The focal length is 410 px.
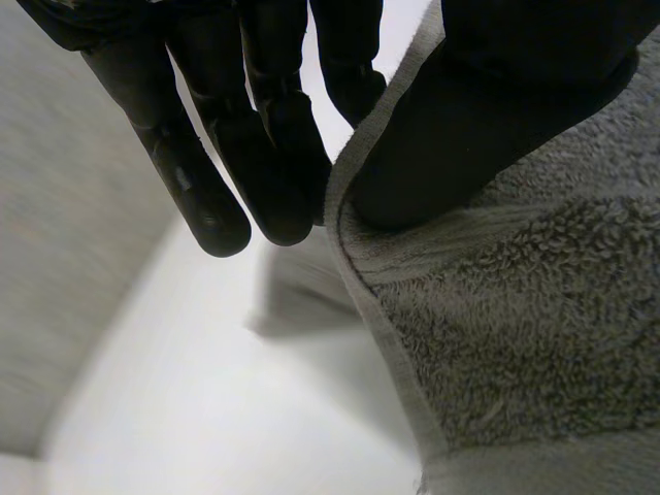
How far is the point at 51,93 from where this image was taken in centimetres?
49.5

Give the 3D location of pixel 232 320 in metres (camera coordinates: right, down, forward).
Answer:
(-0.089, 0.062, 0.365)

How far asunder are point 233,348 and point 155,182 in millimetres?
341

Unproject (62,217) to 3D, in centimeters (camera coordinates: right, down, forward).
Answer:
(-34.7, -4.4, 51.9)

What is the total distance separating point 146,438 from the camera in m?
0.37

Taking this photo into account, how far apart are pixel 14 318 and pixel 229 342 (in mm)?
344

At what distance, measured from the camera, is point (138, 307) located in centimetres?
52.0

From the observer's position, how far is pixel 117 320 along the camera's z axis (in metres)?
0.55

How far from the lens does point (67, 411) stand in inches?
20.37

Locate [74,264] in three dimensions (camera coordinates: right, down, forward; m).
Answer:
(-0.341, 0.018, 0.535)

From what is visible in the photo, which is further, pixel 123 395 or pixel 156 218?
pixel 156 218

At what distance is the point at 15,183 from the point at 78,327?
0.20 m

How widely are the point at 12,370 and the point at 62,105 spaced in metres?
0.34

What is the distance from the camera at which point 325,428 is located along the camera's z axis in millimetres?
265

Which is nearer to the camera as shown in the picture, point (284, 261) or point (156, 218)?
point (284, 261)

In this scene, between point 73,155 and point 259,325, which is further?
point 73,155

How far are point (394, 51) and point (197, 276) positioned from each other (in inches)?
12.17

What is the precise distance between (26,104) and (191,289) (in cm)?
30.7

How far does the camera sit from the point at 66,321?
539 millimetres

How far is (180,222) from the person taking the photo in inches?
22.45

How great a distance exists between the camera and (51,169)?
50.5 cm
